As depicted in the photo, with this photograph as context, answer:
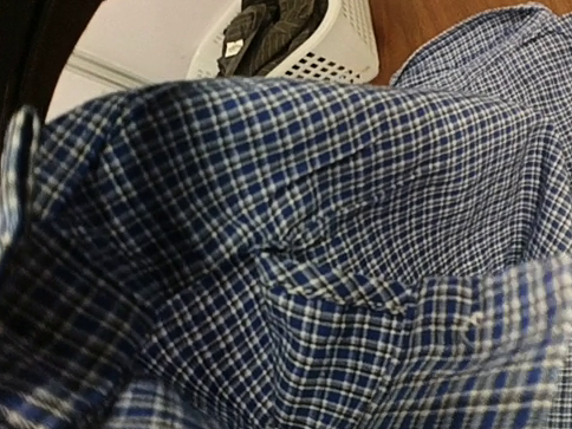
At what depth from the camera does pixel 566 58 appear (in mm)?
218

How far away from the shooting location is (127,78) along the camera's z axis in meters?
0.682

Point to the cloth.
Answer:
(339, 272)

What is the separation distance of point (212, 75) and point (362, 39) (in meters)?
0.340

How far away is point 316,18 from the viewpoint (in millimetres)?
450

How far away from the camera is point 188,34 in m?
0.613

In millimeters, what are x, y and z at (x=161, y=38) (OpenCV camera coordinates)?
(-214, -304, 618)

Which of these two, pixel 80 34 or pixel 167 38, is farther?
pixel 167 38

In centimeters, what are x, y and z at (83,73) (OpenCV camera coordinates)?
(-37.4, -26.0, 63.8)

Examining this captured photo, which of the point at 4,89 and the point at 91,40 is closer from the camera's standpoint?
the point at 4,89

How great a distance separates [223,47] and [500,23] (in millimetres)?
413

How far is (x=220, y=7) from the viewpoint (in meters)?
0.566

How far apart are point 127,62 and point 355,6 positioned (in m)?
0.468

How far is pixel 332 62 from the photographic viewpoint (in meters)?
0.356

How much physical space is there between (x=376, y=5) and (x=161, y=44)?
384mm

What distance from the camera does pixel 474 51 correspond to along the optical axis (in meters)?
0.288

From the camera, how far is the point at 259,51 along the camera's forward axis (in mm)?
490

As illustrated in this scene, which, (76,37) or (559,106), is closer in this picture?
(76,37)
